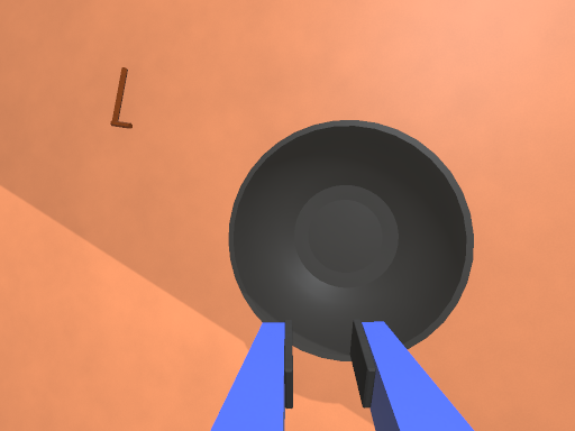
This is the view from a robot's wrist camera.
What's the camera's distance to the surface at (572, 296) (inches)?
6.3 in, roughly.

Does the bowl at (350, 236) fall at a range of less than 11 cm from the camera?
No

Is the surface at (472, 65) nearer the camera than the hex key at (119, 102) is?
Yes

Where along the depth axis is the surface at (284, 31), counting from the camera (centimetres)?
20.5 cm from the camera.

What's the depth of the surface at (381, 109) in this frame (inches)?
7.4 in or so.

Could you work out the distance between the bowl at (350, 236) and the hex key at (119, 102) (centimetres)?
I get 20.9 cm.

